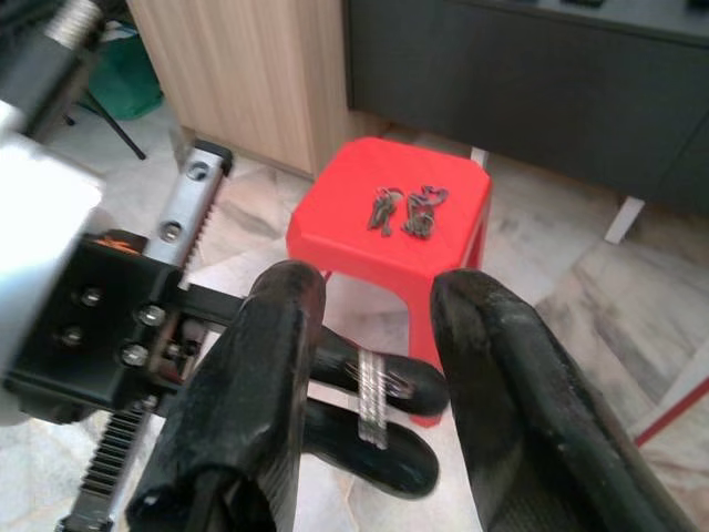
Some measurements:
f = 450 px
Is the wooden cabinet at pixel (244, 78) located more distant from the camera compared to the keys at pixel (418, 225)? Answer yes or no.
yes
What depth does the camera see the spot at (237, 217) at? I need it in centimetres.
128.0
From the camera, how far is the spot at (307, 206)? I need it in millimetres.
686
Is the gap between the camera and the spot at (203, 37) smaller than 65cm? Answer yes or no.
no
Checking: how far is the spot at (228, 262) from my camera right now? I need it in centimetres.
117.8
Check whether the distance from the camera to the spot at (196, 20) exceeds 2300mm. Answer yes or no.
no
